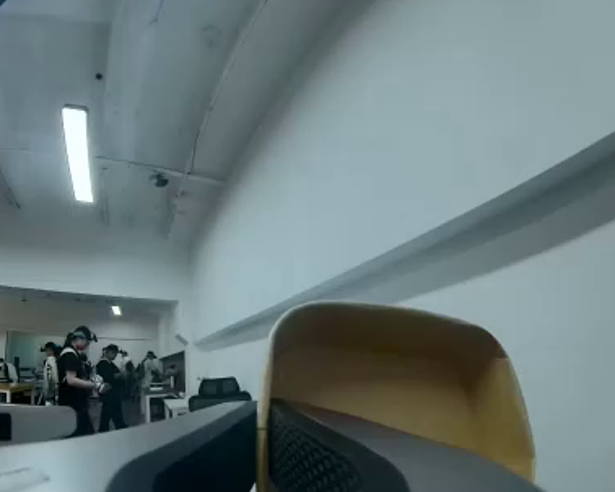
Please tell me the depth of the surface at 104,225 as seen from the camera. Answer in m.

~2.899 m.

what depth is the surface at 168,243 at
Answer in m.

~3.400 m.

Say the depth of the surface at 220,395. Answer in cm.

~167.8 cm.

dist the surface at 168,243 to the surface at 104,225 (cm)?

~100.1 cm.

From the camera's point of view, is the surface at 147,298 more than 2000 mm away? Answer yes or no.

Yes.

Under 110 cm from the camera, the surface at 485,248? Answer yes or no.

Yes.

